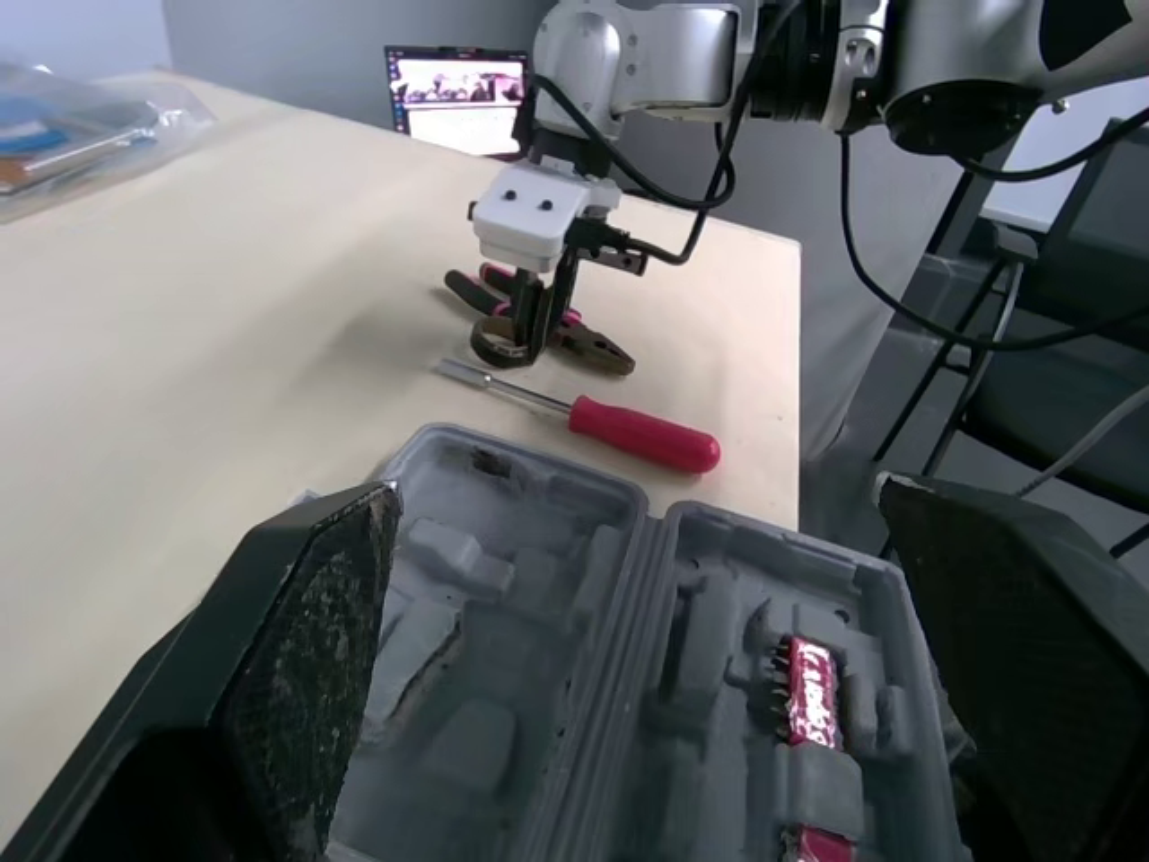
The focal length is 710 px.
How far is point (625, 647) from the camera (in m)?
0.267
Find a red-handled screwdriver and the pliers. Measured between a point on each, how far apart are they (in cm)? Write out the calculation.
Red-handled screwdriver: at (652, 439), depth ≈ 38.6 cm
Pliers: at (489, 295), depth ≈ 48.3 cm
Difference in the image plane ≈ 14.0 cm
Depth difference = 48.3 - 38.6 = 9.7 cm
Total distance = √(difference in the image plane² + depth difference²) = √(14.0² + 9.7²) = 17.0 cm
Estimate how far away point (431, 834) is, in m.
0.207
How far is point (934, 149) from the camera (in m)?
0.329
